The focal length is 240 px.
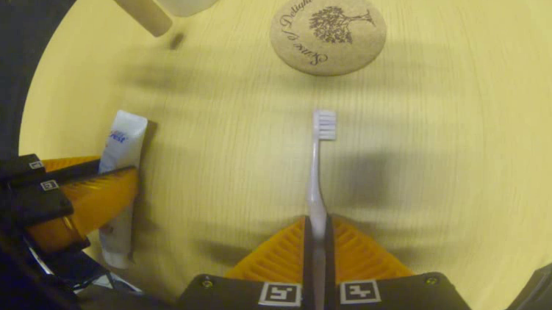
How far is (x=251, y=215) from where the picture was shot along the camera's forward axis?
0.170 metres

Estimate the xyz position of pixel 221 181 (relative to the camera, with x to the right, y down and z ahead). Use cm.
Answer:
(-4.1, 2.3, 17.5)

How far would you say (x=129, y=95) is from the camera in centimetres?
20.2

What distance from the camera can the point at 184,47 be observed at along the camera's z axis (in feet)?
0.625

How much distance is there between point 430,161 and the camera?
0.143 m

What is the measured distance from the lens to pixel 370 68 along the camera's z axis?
15.5 cm

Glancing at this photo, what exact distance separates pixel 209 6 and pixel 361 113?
0.191m

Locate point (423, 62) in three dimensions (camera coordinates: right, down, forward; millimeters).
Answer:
(114, -80, 144)

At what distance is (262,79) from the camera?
172mm

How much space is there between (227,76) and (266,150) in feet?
0.246

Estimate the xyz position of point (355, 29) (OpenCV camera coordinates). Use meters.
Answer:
(0.061, -0.114, 0.157)

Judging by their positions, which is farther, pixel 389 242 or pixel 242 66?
pixel 242 66

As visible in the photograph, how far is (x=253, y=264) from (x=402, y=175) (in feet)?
0.382

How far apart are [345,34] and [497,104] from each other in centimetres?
15.0

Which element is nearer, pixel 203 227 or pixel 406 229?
pixel 406 229

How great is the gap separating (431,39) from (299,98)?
12.8 cm

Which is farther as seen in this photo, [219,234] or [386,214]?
[219,234]

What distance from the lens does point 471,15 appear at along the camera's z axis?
0.421 ft

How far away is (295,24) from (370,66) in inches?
2.94

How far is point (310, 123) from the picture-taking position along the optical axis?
163 millimetres

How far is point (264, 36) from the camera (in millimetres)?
174
